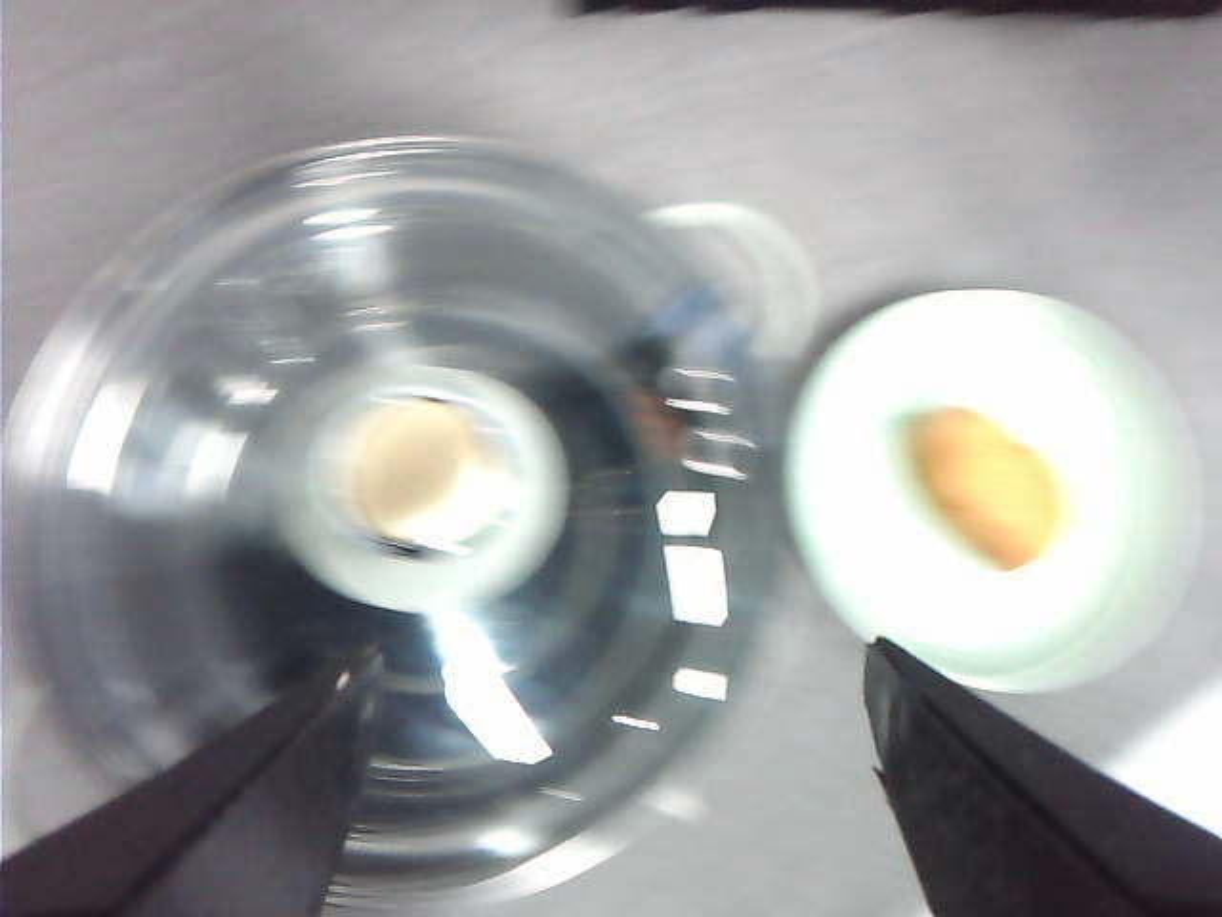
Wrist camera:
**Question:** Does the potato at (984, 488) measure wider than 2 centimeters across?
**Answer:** Yes

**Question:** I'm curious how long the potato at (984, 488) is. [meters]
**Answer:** About 0.09 meters

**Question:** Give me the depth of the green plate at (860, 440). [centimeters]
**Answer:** About 46 centimeters

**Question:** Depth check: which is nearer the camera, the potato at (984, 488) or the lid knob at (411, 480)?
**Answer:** The lid knob

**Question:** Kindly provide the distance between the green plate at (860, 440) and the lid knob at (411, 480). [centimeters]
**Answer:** About 30 centimeters

